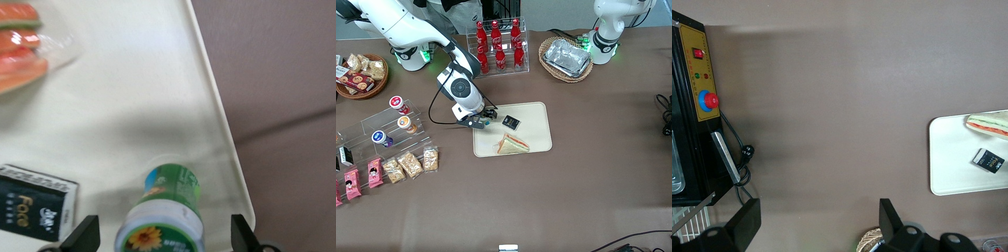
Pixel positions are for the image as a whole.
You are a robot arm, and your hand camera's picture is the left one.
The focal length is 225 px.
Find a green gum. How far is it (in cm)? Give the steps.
Position in the image: (165, 230)
Edges: (124, 221), (201, 221)
Span in the image = 201 - 124 = 77 px
Real span ≈ 4.6 cm
Depth = focal length * real span / span in the image = 225 * 4.6 / 77 = 13.4 cm
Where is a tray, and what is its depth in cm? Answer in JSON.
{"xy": [167, 87], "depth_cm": 18.4}
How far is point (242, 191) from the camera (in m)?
0.205
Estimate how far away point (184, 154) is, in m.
0.199
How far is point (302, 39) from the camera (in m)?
0.171
